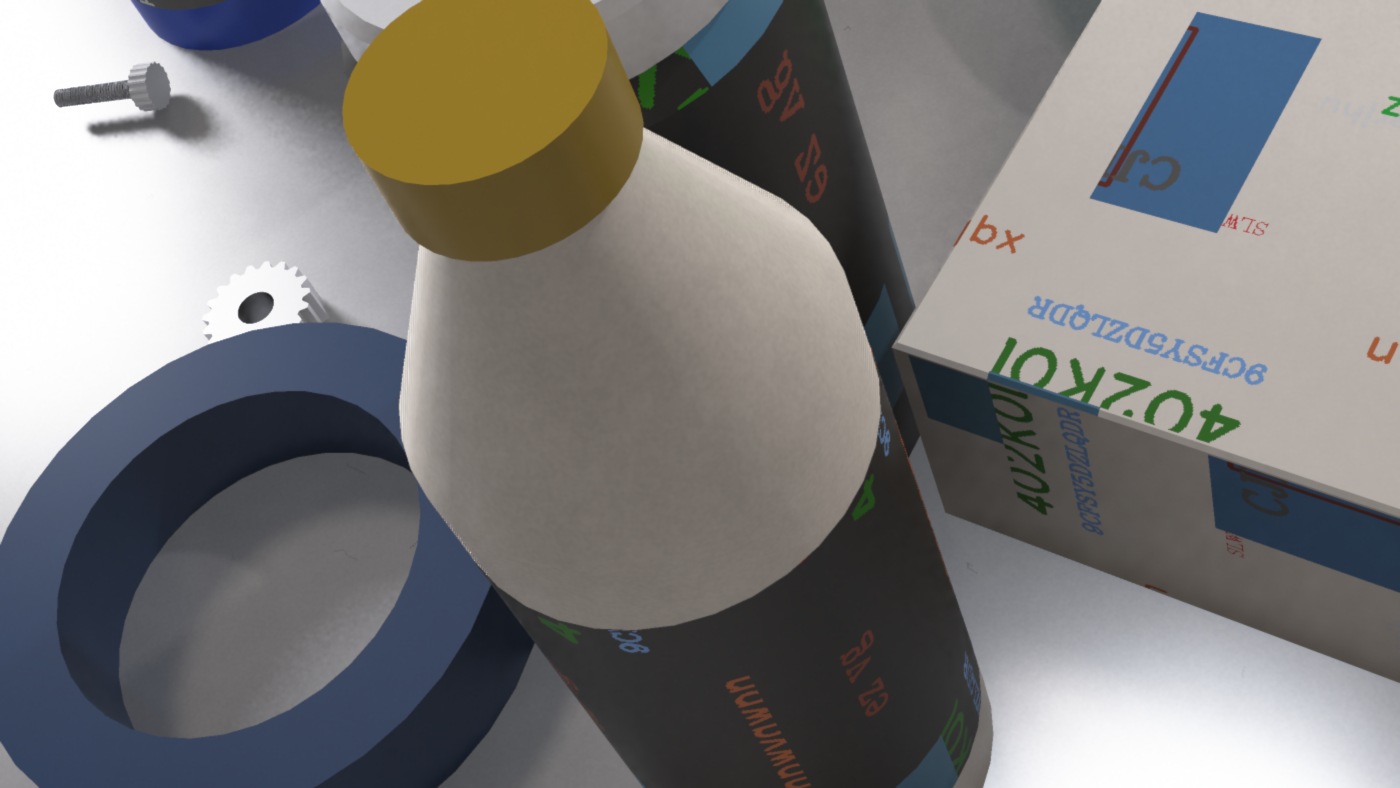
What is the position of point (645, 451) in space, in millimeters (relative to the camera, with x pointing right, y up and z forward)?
(-6, -7, 221)

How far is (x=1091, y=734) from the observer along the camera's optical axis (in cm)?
32.8

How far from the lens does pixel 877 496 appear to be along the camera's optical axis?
0.825 ft

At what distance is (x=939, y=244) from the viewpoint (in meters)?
0.396

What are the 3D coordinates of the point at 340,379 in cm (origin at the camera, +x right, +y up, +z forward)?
(-7.3, 0.3, 38.7)

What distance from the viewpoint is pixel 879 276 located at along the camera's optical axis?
0.329 m

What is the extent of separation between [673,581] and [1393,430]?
0.118 meters

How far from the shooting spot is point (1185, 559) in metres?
0.322

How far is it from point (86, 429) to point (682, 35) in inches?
7.61

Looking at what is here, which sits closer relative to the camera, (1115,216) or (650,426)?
(650,426)

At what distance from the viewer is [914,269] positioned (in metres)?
0.394

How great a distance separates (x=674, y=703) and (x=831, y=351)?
0.190ft

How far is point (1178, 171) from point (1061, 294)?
31mm

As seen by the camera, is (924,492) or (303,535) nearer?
(924,492)

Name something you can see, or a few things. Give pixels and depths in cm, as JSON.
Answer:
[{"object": "bottle", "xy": [658, 420], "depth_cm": 22.0}, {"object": "bolt", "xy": [137, 88], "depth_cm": 47.8}]

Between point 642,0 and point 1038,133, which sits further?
point 1038,133

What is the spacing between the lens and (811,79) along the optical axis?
28.7 cm

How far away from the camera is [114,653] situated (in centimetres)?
39.2
